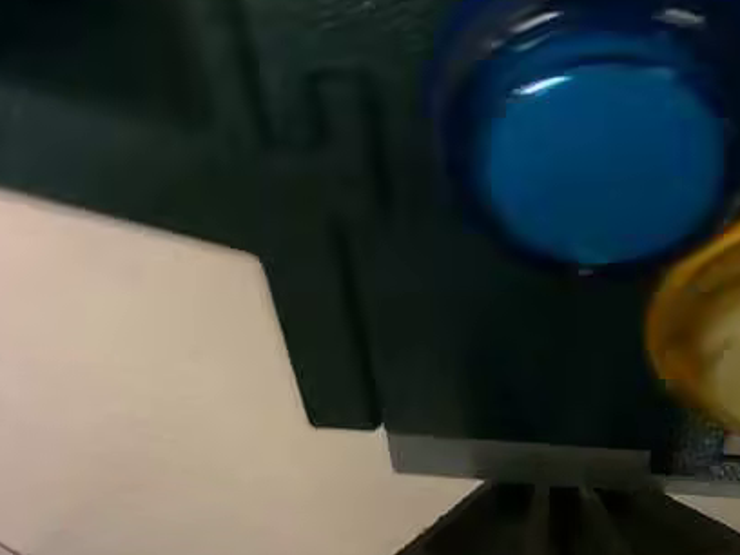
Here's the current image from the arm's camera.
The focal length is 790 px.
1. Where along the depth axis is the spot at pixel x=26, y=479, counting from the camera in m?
Approximately 0.292 m.
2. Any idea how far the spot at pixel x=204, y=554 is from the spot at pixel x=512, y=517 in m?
approx 0.240 m
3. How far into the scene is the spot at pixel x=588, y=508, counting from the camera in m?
Maybe 0.100 m.
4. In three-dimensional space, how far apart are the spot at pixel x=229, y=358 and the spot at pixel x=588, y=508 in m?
I get 0.146 m.
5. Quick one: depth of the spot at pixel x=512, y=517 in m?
0.098 m.
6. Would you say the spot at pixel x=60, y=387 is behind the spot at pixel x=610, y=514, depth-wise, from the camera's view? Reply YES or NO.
YES
